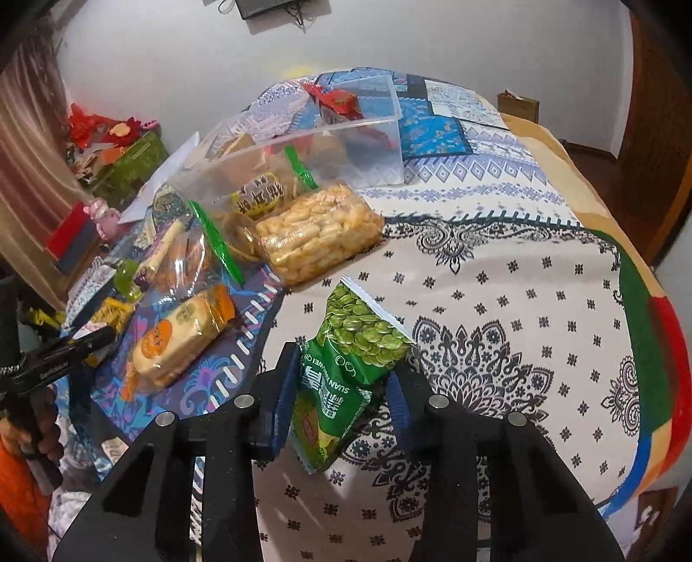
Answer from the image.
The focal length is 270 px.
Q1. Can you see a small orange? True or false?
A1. false

